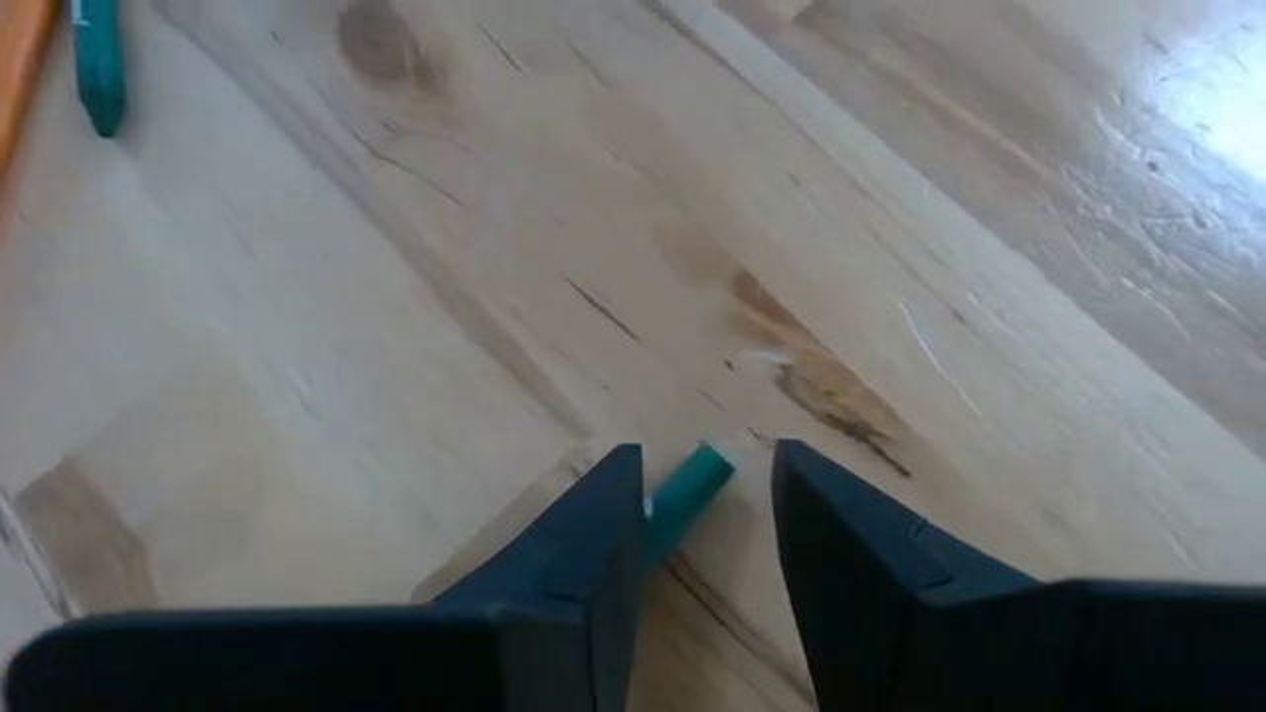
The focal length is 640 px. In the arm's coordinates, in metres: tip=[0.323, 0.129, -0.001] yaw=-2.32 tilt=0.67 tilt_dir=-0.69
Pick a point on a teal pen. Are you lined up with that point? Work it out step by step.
Teal pen: at (687, 485)
Going straight down, the gripper lands at: (706, 474)
Offset right in the image ≈ -0.004 m
Offset up in the image ≈ -0.002 m
Image right, in the arm's axes = (cos(yaw), sin(yaw)) = (cos(-2.32), sin(-2.32)) = (-0.681, -0.732)
Image up, in the arm's axes = (-sin(yaw), cos(yaw)) = (0.732, -0.681)
Move = offset right * image right + offset up * image up = -0.004 * (-0.681, -0.732) + (-0.002) * (0.732, -0.681) = (0.001, 0.004) m
New position = tip + move = (0.323, 0.129) + (0.001, 0.004) = (0.324, 0.133) m
Length of the move = sqrt(0.001^2 + 0.004^2) = 0.004 m
Lined up (within 0.02 m)? 0.004 < 0.02, so yes
